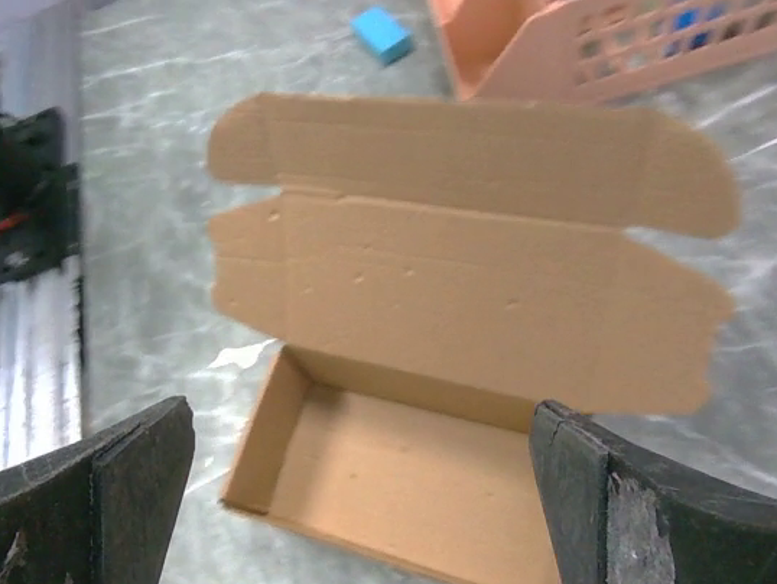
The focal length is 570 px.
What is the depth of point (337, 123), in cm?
26.5
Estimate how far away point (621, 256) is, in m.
0.24
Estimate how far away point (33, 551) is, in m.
0.08
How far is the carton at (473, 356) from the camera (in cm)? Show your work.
Actual size: about 22.1 cm
Opposite edges: (282, 349), (706, 365)
Size in pixels = sqrt((706 - 282)^2 + (365 - 349)^2) = 424 px
Depth = focal length * actual size / size in pixels = 570 * 22.1 / 424 = 29.7 cm
